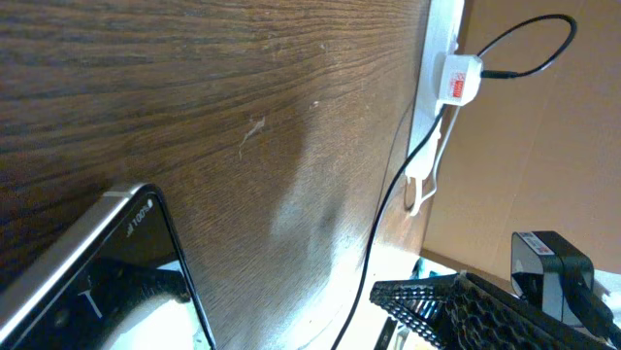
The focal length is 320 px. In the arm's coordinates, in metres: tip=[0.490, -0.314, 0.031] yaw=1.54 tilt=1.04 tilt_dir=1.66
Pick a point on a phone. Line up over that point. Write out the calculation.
Phone: at (104, 296)
Going straight down, the gripper lands at: (206, 244)
Error right in the picture ≈ -0.040 m
Error up in the picture ≈ 0.013 m, ignoring height (the point only appears below the landing spot because of the viewpoint)
Picture right, in the arm's axes = (cos(yaw), sin(yaw)) = (cos(1.54), sin(1.54)) = (0.031, 1.000)
Picture up, in the arm's axes = (-sin(yaw), cos(yaw)) = (-1.000, 0.031)
Move = error right × picture right + error up × picture up = -0.040 × (0.031, 1.000) + 0.013 × (-1.000, 0.031) = (-0.014, -0.040) m
Target = tip + move = (0.490, -0.314) + (-0.014, -0.040) = (0.476, -0.354) m
Distance to move = √((-0.014)² + (-0.040)²) = 0.042 m
Lined up already (within 0.02 m)? 0.042 ≥ 0.02, so no
